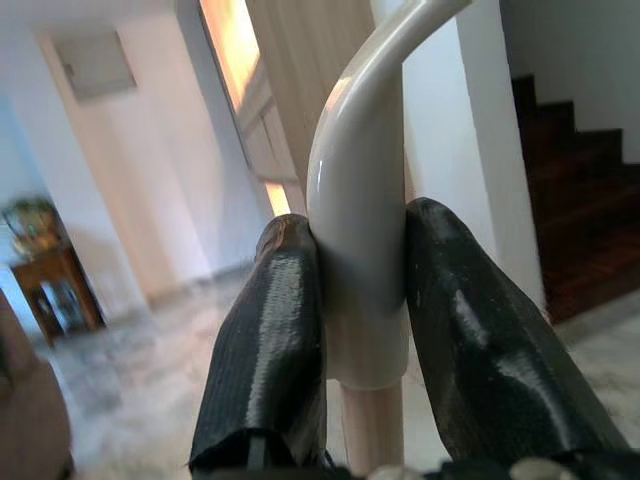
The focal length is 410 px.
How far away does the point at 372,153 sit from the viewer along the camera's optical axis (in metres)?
0.076

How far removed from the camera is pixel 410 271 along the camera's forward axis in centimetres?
8.6

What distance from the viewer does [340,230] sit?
8.2cm

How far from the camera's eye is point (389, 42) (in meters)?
0.068

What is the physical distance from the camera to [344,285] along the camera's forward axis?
0.087 meters

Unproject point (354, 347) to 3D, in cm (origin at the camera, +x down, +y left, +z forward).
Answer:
(2.6, -0.8, 9.4)

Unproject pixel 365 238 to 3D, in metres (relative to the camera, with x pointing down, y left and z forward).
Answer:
(0.001, -0.009, 0.082)

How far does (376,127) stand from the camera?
7.3 centimetres

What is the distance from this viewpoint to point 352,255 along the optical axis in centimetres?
8.3

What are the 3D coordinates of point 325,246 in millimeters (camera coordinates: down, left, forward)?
(2, -1, 84)

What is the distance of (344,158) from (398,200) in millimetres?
16

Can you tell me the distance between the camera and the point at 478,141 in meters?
1.012

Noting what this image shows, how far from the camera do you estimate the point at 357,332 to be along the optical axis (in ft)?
0.301
